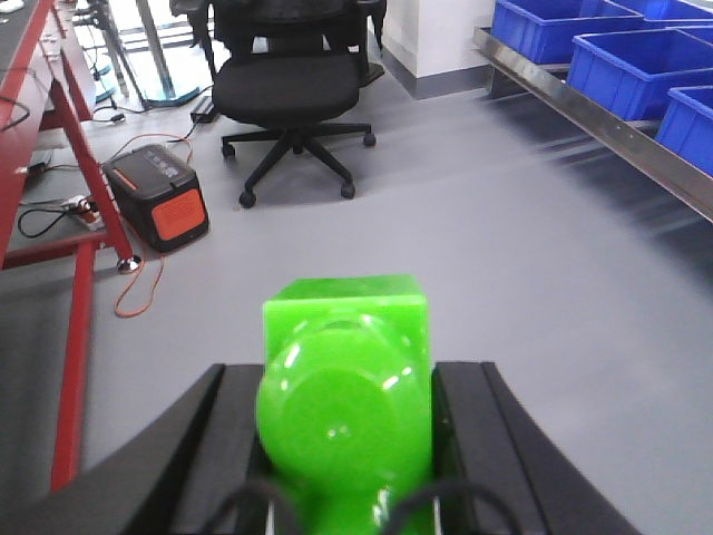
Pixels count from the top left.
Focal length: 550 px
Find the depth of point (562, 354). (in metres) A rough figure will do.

1.5

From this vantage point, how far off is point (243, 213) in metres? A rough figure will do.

2.0

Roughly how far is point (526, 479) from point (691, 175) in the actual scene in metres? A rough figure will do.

1.7

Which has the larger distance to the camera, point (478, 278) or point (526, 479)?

point (478, 278)

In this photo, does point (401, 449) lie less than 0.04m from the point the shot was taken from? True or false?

false

